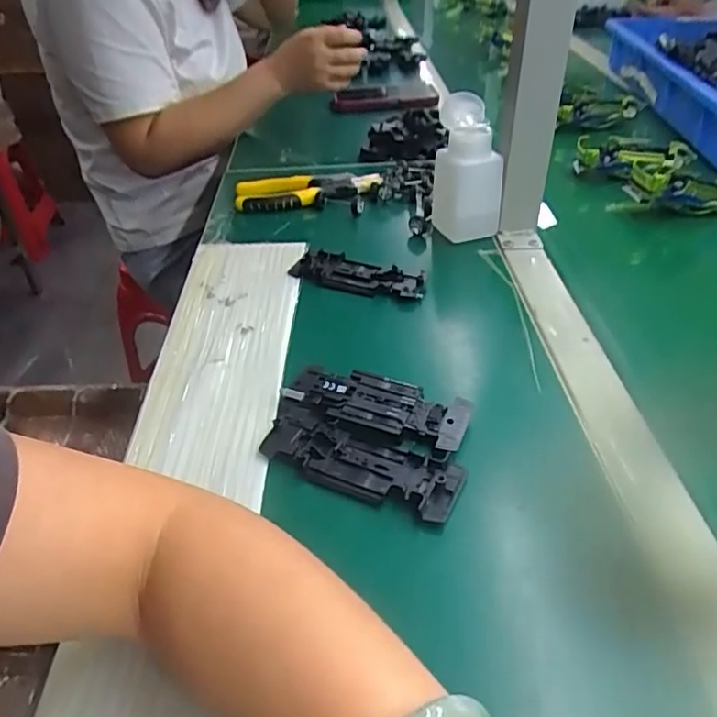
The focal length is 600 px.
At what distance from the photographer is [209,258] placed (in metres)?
0.59

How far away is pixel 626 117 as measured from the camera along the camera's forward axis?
2.884 feet

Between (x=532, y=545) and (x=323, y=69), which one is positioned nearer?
(x=532, y=545)

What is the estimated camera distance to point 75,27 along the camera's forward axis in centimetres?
78.9

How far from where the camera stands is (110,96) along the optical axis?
796mm

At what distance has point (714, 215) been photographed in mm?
648

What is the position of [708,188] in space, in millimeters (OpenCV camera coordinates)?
(366, -178, 631)

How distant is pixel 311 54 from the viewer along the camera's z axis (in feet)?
2.77

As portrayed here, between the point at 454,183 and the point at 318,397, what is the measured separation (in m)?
0.29

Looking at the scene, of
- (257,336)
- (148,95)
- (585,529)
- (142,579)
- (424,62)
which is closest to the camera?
(142,579)

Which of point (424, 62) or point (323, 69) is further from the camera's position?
point (424, 62)

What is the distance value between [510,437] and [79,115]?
792mm

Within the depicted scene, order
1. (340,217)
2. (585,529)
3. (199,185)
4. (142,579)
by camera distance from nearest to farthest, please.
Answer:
(142,579), (585,529), (340,217), (199,185)

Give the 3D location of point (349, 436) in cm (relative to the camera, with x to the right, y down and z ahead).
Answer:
(-0.6, 5.1, 39.1)

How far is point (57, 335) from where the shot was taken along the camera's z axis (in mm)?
2008

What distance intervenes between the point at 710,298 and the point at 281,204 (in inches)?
19.06

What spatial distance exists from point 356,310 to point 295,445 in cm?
18.0

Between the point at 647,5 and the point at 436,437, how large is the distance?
3.739 feet

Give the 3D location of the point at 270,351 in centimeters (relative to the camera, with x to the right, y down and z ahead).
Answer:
(-6.9, -0.5, 47.4)

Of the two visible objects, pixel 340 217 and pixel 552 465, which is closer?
pixel 552 465

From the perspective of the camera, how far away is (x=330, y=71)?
0.85 metres

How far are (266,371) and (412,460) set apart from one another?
13.7 centimetres

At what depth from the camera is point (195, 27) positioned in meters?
0.98
